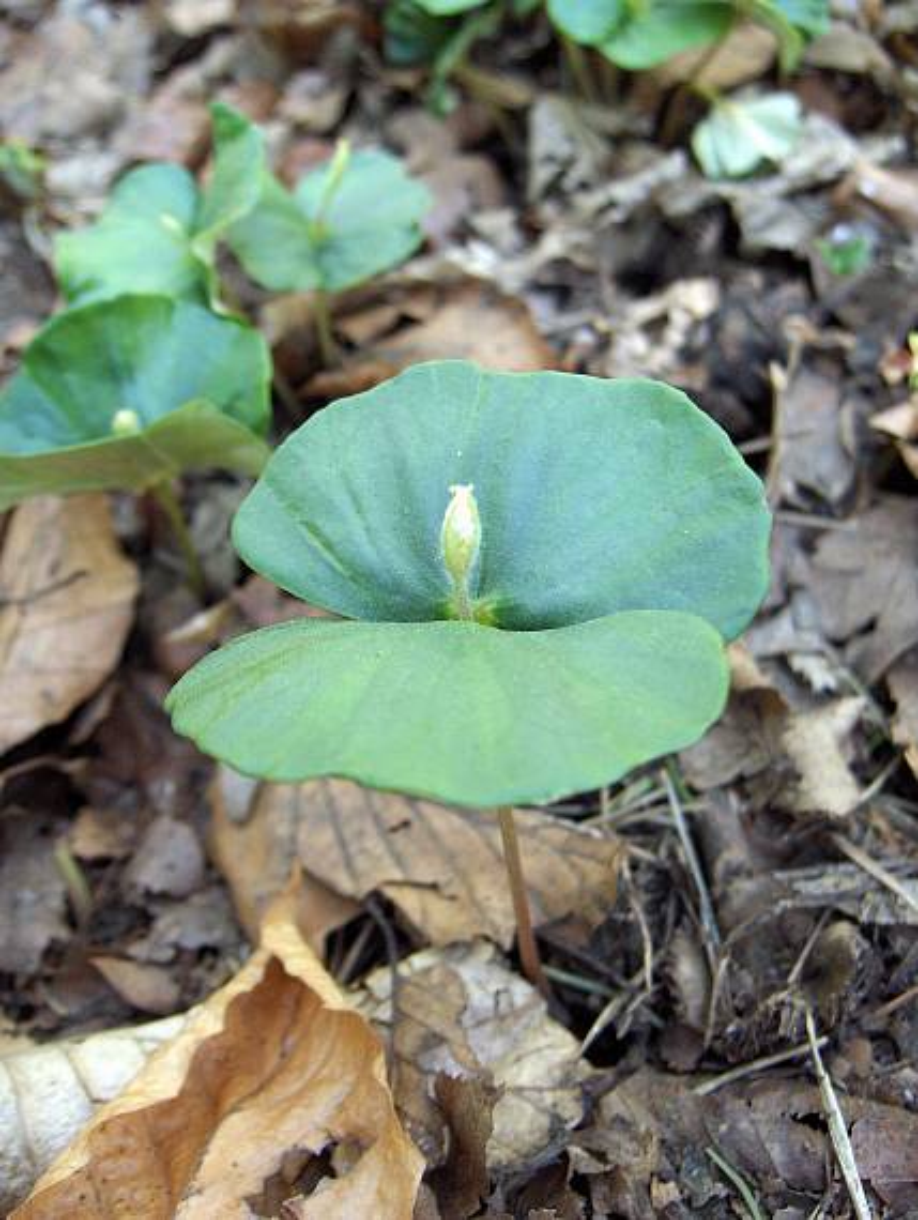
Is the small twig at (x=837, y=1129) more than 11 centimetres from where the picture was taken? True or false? True.
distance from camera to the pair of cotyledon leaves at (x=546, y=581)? 14.5 centimetres.
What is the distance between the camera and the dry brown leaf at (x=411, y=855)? 17.8 centimetres.
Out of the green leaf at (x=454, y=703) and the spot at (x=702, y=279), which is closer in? The green leaf at (x=454, y=703).
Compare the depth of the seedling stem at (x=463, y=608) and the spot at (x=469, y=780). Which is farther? The seedling stem at (x=463, y=608).
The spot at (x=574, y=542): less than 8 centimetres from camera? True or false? False.
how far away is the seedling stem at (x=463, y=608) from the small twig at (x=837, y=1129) 5.8 centimetres.
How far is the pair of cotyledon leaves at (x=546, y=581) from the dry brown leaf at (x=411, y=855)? 4.5 centimetres.
